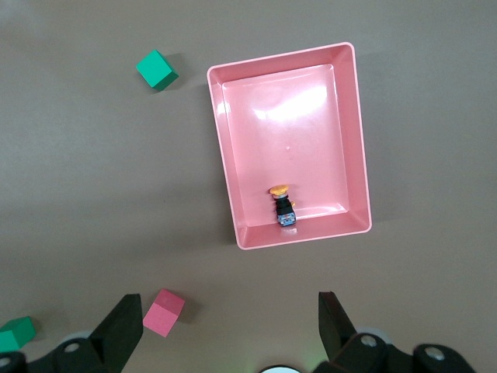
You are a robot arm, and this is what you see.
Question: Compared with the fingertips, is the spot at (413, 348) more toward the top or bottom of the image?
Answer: The spot at (413, 348) is nearer the bottom of the image than the fingertips.

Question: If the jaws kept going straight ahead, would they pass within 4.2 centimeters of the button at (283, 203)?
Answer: No

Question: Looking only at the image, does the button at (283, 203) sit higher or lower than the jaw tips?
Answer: The button at (283, 203) is higher in the image.

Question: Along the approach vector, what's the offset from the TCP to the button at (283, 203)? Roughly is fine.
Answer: Looking down the gripper's axis, the fingertips are behind the button at (283, 203) by 44 centimeters.

